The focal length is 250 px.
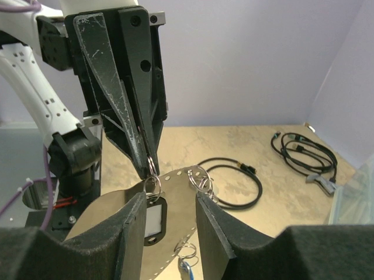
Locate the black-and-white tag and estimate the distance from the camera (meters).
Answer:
(154, 218), 0.171 meters

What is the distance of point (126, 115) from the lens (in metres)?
0.177

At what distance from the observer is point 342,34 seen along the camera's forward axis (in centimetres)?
80.8

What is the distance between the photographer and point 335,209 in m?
0.434

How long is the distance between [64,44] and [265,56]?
0.644 meters

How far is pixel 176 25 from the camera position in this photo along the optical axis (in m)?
0.666

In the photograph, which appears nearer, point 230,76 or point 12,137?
point 12,137

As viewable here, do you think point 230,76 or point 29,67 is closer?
point 29,67

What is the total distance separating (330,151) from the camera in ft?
2.589

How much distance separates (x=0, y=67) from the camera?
41.9 cm

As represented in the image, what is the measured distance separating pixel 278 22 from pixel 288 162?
1.310ft

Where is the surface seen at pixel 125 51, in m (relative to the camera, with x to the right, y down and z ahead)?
(-0.045, -0.065, 0.185)

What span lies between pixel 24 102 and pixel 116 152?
26.9 cm

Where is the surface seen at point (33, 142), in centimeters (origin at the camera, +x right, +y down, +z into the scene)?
(-39.9, 0.5, 63.5)

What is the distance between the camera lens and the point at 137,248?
9.8cm

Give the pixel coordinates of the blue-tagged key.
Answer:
(187, 271)

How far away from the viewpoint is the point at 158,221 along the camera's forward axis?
172 millimetres

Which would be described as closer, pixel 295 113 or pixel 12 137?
pixel 12 137

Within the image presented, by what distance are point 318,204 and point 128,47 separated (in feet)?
1.924

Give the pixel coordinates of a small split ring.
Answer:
(152, 168)
